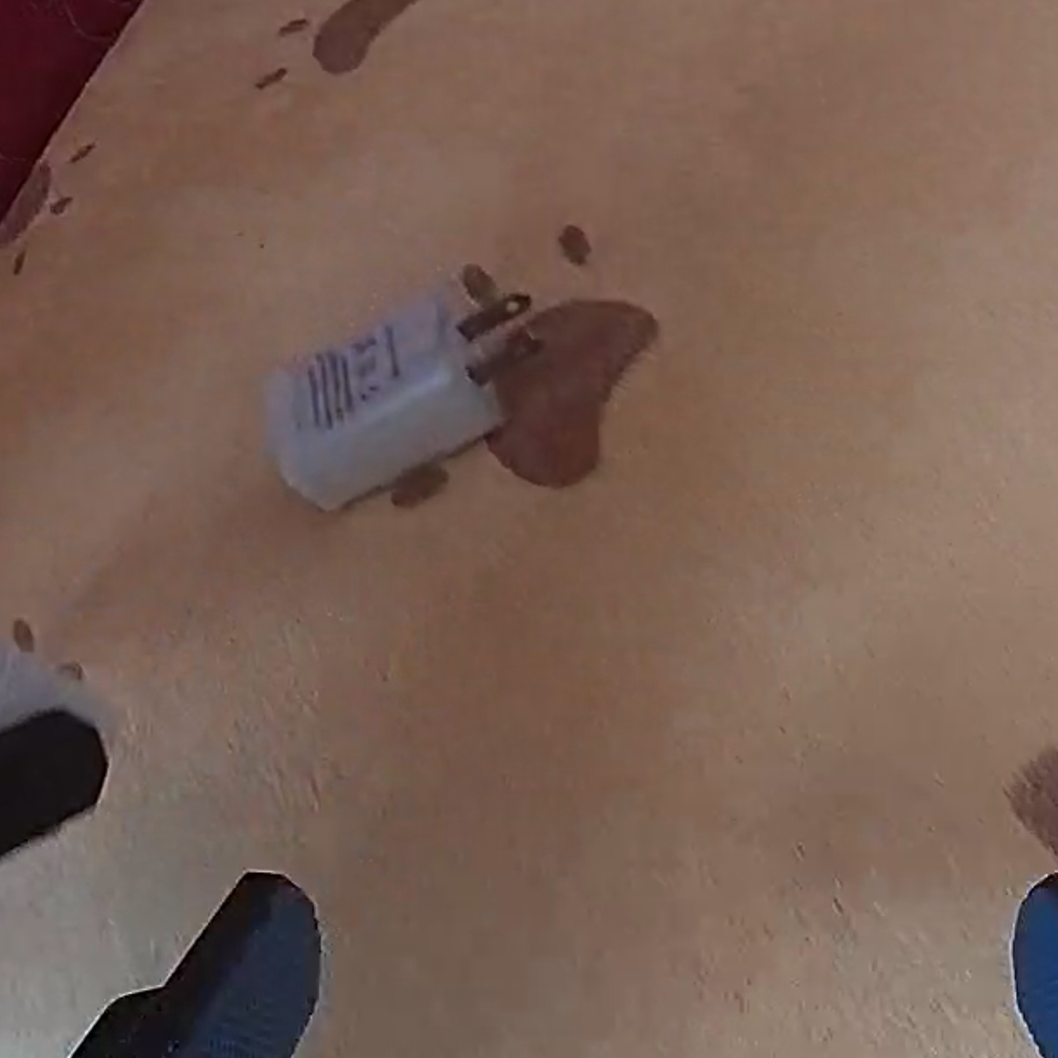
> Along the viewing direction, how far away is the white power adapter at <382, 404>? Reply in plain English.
The white power adapter at <382, 404> sits 19.9 centimeters from the camera.
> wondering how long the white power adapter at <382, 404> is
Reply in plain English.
The estimated length of the white power adapter at <382, 404> is 5.6 centimeters.
